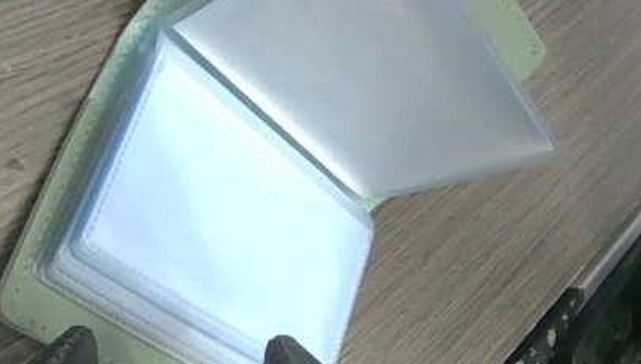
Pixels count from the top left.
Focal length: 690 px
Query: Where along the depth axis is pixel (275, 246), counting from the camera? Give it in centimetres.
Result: ~19.1 cm
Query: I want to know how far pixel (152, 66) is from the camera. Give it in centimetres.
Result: ~16.8 cm
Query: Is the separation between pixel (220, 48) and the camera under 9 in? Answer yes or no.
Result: yes
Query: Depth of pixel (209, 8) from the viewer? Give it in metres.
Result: ~0.174 m
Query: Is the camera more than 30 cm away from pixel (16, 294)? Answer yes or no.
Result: no
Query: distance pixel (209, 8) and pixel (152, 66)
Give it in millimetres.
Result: ~20 mm
